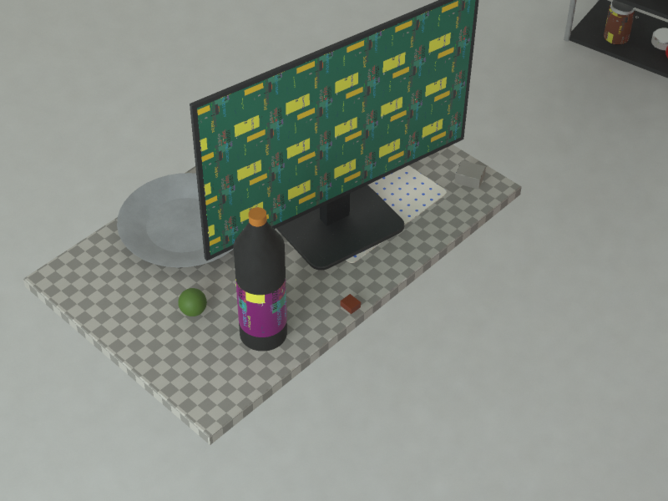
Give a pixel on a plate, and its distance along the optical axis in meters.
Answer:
(164, 222), 2.546 meters

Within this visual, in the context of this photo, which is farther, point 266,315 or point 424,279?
point 424,279

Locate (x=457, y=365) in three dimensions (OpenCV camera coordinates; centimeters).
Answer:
(32.0, 29.8, 332.1)

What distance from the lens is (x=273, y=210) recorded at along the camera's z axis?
238.6 cm

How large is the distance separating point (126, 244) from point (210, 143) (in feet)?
1.317

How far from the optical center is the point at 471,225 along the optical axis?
2553mm

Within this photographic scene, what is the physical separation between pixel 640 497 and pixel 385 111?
124.7 centimetres

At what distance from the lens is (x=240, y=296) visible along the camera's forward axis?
224.7cm

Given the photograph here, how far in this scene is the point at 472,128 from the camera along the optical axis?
3960 millimetres

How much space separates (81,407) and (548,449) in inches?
46.03

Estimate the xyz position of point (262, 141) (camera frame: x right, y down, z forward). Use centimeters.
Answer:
(-12.5, -19.2, 224.7)

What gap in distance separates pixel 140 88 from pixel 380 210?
1.730 metres

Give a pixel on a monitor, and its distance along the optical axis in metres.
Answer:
(333,134), 2.348 metres

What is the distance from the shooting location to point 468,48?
2.423 meters

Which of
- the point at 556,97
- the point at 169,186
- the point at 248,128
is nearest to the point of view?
the point at 248,128

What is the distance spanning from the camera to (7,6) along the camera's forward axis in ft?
14.349

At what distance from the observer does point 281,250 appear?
2177mm

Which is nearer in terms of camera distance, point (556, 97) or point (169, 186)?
point (169, 186)

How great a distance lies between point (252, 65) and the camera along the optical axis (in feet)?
13.657
